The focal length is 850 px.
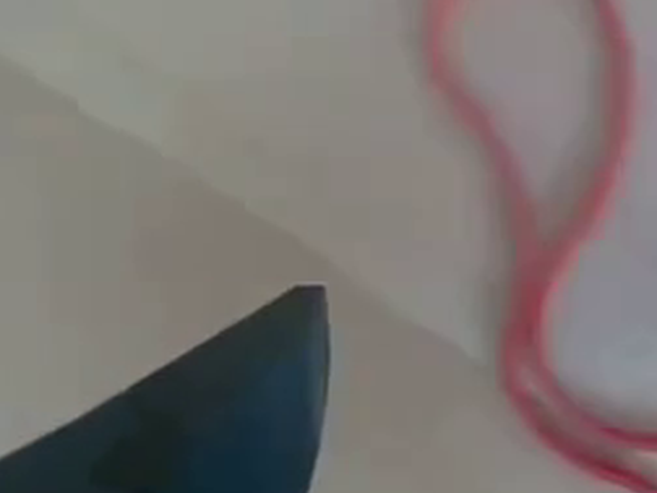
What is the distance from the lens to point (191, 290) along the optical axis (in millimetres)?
151

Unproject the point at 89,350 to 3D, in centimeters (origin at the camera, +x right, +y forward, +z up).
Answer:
(-4.1, 15.6, -1.8)

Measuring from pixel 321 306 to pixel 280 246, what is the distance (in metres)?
0.01

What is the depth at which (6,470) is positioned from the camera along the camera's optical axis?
6.7 cm

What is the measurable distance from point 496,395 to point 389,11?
6.8cm

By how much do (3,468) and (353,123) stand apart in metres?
0.09

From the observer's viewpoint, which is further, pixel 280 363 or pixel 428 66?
pixel 428 66

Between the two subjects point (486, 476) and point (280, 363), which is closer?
point (280, 363)

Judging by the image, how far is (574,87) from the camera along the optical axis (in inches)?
5.30

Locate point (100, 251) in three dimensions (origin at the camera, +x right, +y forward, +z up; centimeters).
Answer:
(-3.8, 15.2, -0.1)

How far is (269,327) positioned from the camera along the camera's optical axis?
3.80 inches

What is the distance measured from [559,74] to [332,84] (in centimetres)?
3.7

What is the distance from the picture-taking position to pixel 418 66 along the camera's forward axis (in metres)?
0.14

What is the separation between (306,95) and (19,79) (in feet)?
0.16

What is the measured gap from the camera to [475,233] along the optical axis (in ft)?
0.47

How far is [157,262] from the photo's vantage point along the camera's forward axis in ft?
0.50

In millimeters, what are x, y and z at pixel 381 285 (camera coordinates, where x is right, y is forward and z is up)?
(10, 146, -7)

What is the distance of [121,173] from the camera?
0.490 ft

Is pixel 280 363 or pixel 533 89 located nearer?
pixel 280 363

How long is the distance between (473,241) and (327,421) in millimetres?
41

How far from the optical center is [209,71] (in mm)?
144
